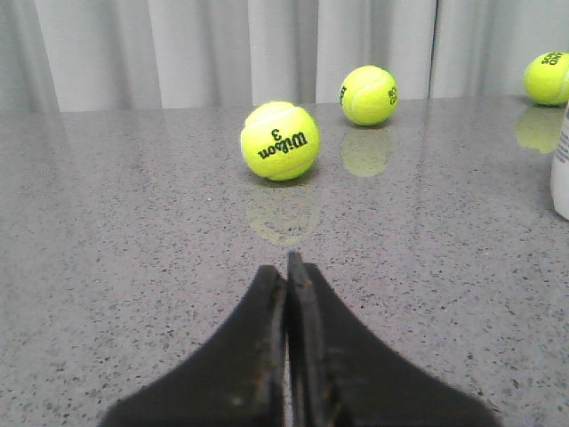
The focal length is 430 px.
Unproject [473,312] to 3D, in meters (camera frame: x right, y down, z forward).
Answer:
(0.098, 0.062, 0.228)

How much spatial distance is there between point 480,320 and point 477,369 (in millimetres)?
34

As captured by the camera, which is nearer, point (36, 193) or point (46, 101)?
point (36, 193)

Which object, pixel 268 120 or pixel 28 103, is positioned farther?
pixel 28 103

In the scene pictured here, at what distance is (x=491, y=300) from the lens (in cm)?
23.6

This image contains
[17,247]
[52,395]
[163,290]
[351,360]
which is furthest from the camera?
[17,247]

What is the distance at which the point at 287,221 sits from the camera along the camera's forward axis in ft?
1.085

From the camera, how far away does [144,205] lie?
373 mm

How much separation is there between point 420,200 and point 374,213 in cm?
4.3

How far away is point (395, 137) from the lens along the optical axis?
1.629 feet

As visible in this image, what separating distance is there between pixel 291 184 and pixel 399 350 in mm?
209

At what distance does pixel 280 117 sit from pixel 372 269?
0.163 metres

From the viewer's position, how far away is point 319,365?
7.5 centimetres

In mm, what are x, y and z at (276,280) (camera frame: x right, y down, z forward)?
(-2, 22, 110)

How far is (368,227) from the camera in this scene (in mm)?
315

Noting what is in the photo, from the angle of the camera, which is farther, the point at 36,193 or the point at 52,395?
the point at 36,193

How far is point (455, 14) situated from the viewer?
1.961 feet

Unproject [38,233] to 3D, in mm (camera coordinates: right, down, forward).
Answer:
(-189, 30, 337)

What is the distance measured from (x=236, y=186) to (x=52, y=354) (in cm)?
21.0

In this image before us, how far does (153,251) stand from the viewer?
0.303 m

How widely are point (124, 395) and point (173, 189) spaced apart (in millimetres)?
230

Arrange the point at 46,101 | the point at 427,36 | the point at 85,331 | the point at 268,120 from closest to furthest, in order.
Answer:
the point at 85,331 → the point at 268,120 → the point at 427,36 → the point at 46,101

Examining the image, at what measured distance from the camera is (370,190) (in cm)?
37.0
